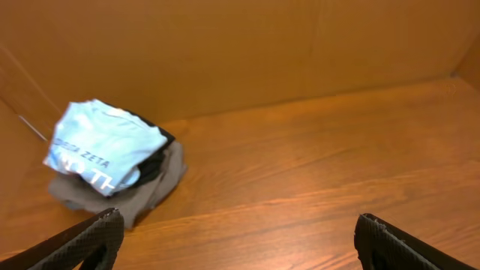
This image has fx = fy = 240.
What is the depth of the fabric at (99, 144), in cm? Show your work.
Physical span ≈ 20.7 cm
Endpoints: (57, 123), (137, 164)
Span in pixels = √((137 − 57)² + (164 − 123)²) = 90 px
Depth = focal length × physical span / span in pixels = 240 × 20.7 / 90 = 55.2 cm
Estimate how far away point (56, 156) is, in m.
0.53
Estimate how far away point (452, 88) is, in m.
0.95
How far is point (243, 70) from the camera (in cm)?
78.4
